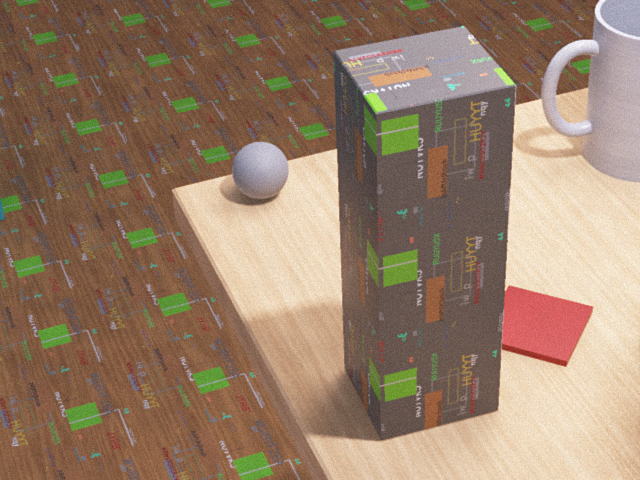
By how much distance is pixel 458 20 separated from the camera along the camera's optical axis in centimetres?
274.8

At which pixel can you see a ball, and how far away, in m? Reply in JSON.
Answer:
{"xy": [260, 170], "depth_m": 0.954}

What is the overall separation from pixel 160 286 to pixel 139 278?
0.131ft

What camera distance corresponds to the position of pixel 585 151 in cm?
100.4

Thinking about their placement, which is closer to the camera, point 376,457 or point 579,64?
point 376,457

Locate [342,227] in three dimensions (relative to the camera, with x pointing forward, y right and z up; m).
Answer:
(0.765, 0.012, 0.007)

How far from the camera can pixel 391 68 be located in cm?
68.8

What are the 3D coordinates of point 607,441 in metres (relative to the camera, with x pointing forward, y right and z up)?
(0.779, 0.161, -0.113)

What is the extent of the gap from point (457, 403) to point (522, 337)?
0.265 ft

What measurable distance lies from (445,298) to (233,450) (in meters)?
1.128

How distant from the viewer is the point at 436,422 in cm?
79.0

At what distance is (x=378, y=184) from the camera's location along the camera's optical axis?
0.680 metres

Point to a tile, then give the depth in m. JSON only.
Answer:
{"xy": [542, 325], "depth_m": 0.853}

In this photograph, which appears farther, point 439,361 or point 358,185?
point 439,361

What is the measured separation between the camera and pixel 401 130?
666 mm

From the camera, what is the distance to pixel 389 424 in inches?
30.68

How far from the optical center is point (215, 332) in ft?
6.613

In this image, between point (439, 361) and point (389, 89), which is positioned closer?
point (389, 89)

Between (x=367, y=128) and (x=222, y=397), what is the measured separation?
1.269 metres
